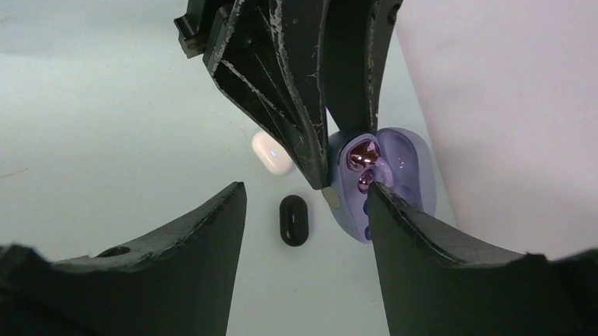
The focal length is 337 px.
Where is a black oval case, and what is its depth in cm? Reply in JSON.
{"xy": [292, 220], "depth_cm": 43.4}
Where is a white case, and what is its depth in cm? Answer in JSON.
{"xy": [270, 152], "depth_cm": 45.3}
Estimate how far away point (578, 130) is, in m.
0.480
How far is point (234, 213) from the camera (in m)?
0.122
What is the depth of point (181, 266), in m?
0.072
